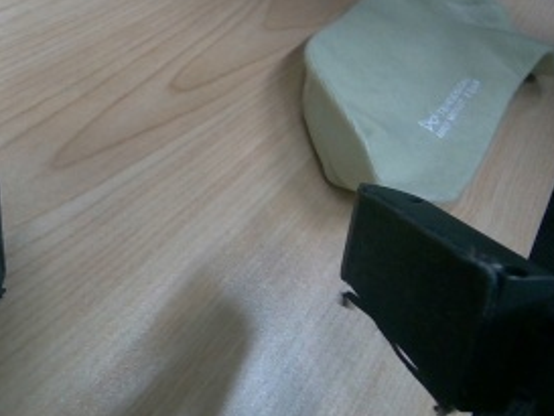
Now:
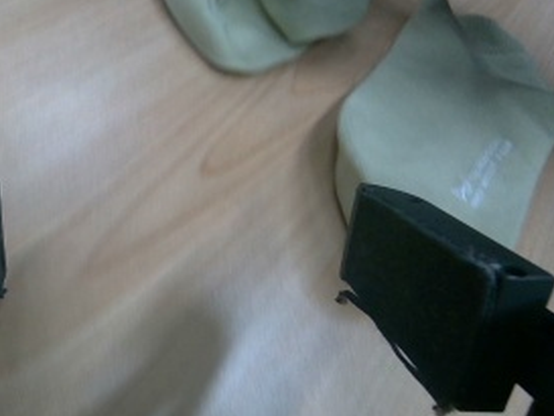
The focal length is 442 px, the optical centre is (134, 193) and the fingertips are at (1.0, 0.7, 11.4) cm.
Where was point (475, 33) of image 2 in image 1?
out of view
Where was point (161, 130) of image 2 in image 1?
[132, 50]
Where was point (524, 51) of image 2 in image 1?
[501, 5]
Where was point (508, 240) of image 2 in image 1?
[469, 164]
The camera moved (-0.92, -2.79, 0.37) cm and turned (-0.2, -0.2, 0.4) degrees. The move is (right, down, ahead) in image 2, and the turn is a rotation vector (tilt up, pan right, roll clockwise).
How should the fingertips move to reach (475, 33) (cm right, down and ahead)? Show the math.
In image 1: out of view, so can't triangulate
Depth ≈ 21.6 cm
Right of the camera ≈ 16.9 cm
Down from the camera ≈ -7.9 cm
Offset = (right, down, depth) - fingertips = (16.9, -7.9, 21.6) - (1.0, 0.7, 11.4) = (15.9, -8.6, 10.2) cm
Is that point where the fingertips would close? no
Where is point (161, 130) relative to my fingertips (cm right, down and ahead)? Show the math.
In image 1: (132, 50)
Lens distortion: small
Corrected for the turn = (132, 50) rotated by (0.2, 0.2, -0.4) degrees = (133, 48)
Parallax in y = 48 - 130 = -82 px
Pixels from centre = 48 - 193 = -145 px
Depth = (focal length * move down - pixels from centre * move ahead) / parallax = (442 * (-2.79) - (-145) * 0.37) / (-82) = (-1233.18 - (-53.65)) / (-82) = -1179.53 / (-82) = 14.4 cm
Right of the camera = (x - centre x) * depth / focal length = (161 - 134) * 14.4 / 442 = 0.9 cm
Down from the camera = (y - centre y) * depth / focal length = (130 - 193) * 14.4 / 442 = -2.1 cm
Offset = (right, down, depth) - fingertips = (0.9, -2.1, 14.4) - (1.0, 0.7, 11.4) = (-0.1, -2.8, 3.0) cm
Is that point where the fingertips would close? no
